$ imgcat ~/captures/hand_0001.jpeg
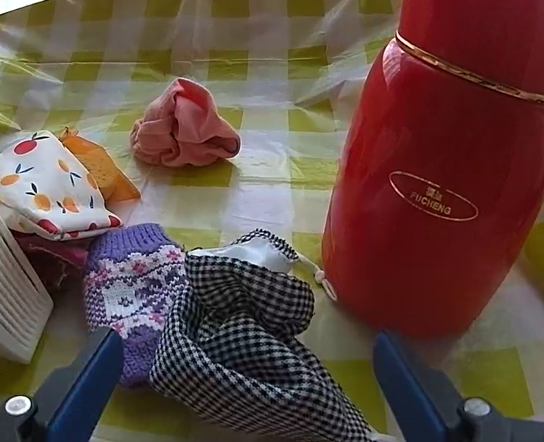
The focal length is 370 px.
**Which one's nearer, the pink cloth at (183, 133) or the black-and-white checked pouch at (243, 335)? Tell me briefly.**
The black-and-white checked pouch.

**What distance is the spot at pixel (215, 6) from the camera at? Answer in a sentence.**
That's 474 millimeters.

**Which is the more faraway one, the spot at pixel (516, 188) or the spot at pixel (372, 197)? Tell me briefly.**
The spot at pixel (372, 197).

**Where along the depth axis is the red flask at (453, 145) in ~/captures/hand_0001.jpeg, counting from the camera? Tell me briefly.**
146 millimeters.

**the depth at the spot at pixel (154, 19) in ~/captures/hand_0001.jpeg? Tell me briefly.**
Close to 474 millimeters.

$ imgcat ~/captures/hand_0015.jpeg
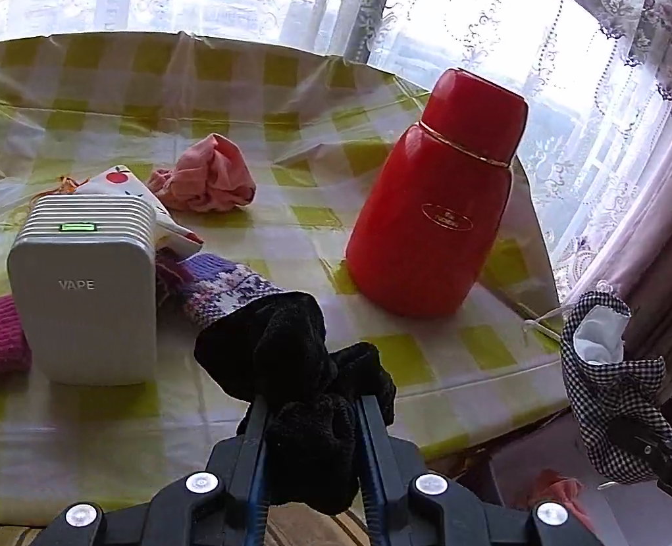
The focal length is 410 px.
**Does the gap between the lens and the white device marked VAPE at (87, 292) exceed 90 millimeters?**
Yep

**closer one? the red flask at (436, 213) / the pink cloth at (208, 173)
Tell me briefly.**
The red flask, by the look of it.

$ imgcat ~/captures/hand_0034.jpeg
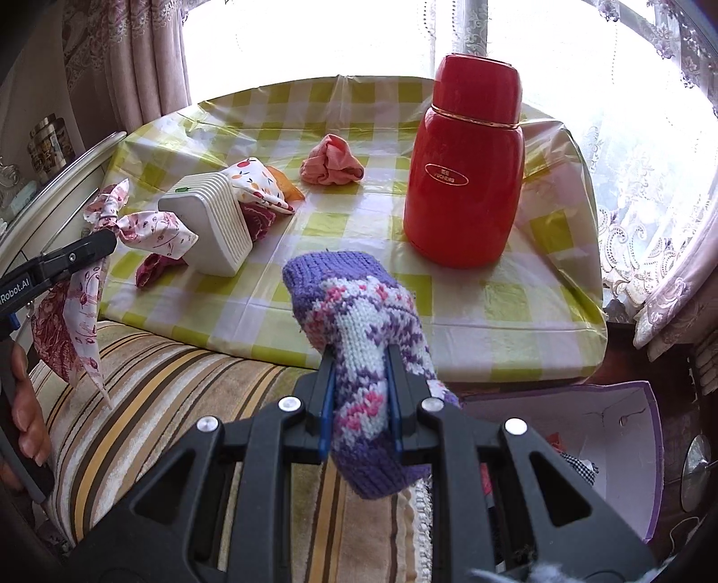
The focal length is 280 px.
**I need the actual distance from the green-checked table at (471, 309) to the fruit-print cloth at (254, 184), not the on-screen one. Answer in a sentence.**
I get 281 millimeters.

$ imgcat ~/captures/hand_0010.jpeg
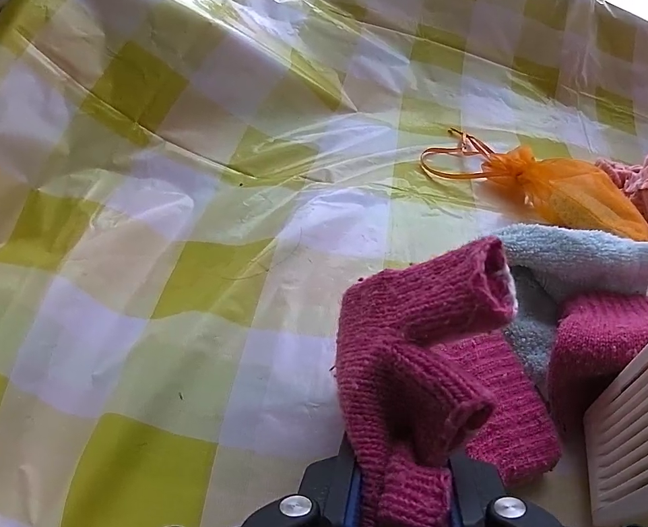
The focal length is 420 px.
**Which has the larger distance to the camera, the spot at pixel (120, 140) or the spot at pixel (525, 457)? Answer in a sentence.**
The spot at pixel (120, 140) is more distant.

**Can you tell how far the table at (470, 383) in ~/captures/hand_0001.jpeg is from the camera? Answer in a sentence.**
That's 199 millimeters.

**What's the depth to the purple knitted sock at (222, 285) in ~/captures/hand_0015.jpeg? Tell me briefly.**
311 millimeters or so.

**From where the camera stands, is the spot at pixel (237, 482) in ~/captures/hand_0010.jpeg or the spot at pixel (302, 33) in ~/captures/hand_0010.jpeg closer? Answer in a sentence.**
The spot at pixel (237, 482) in ~/captures/hand_0010.jpeg is closer.

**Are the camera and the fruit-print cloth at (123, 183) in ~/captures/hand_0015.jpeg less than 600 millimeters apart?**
Yep

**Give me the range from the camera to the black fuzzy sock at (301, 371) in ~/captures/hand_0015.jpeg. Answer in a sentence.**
The black fuzzy sock at (301, 371) in ~/captures/hand_0015.jpeg sits about 105 millimeters away.

